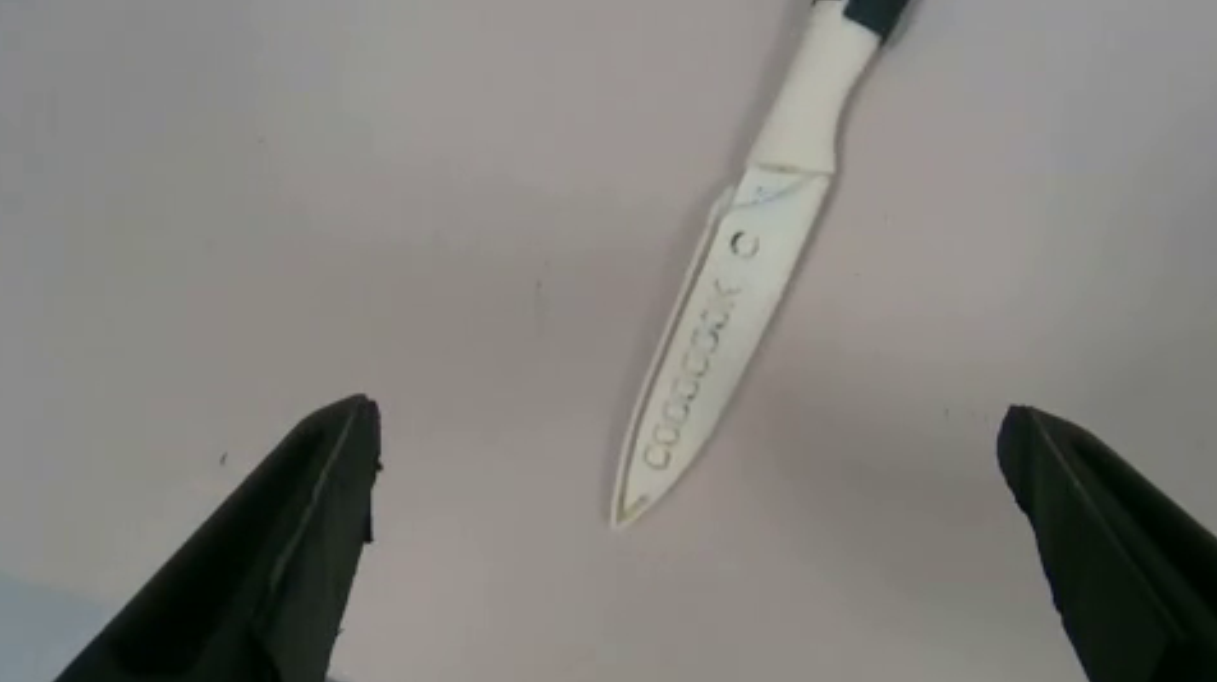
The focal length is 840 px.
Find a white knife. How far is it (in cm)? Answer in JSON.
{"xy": [719, 335], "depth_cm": 24.9}
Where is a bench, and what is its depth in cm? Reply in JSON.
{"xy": [203, 220], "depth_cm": 27.9}
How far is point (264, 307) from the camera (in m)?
0.276
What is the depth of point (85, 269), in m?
0.287
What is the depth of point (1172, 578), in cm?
8.7
